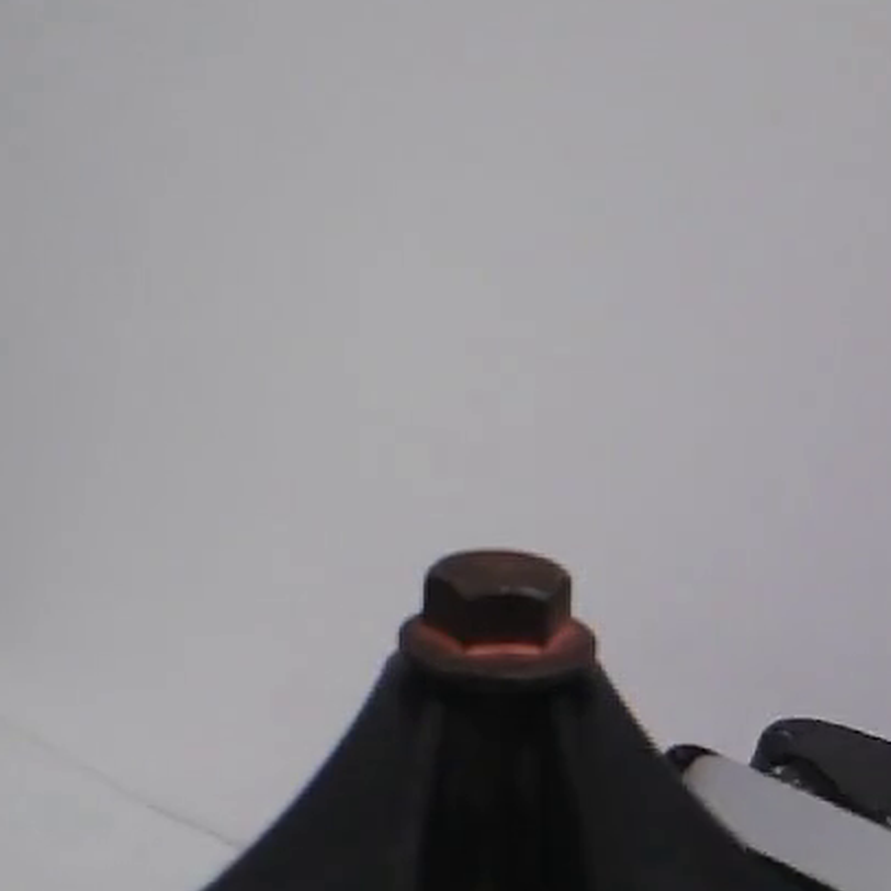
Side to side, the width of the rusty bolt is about 15 mm.
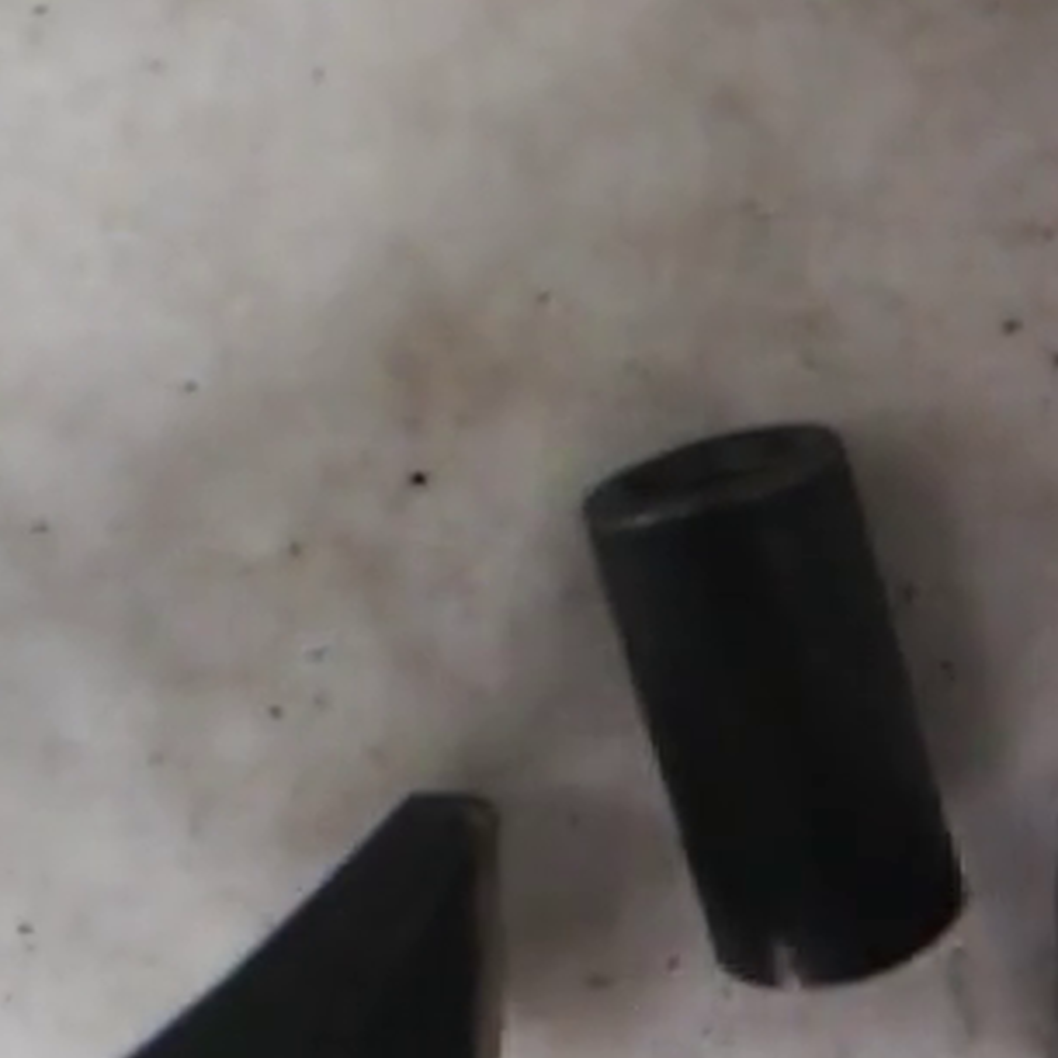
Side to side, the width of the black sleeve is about 17 mm.
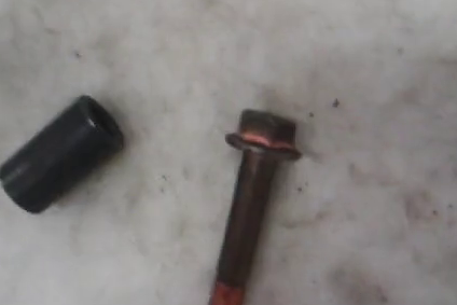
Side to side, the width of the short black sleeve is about 17 mm.
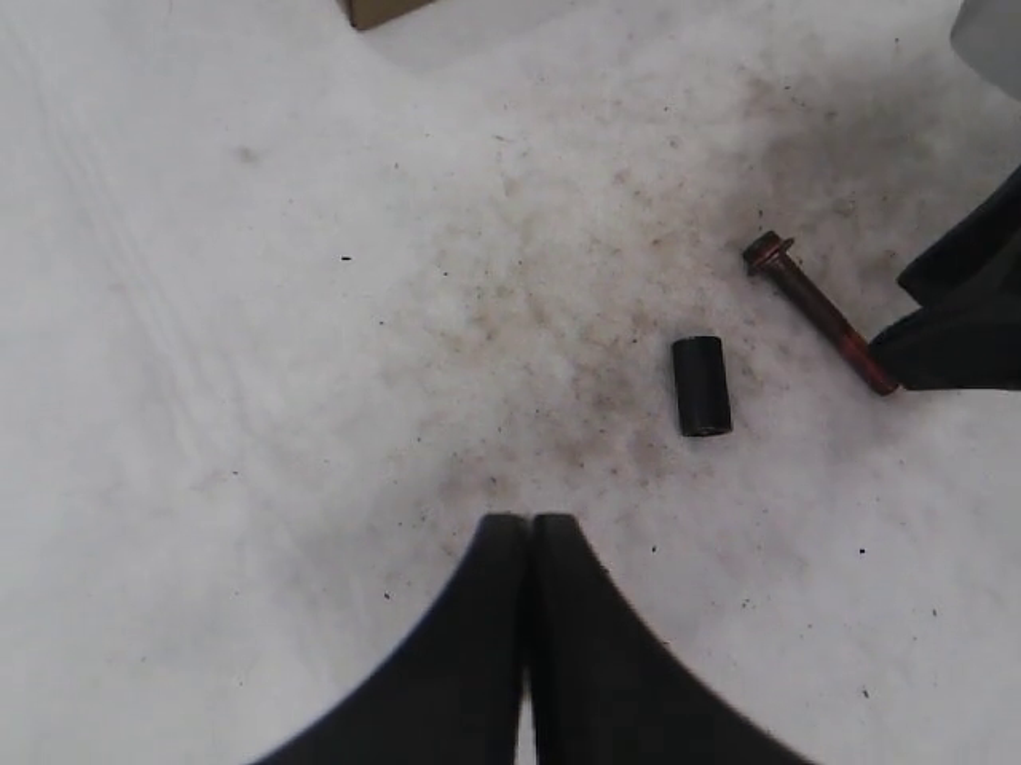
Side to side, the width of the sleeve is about 18 mm.
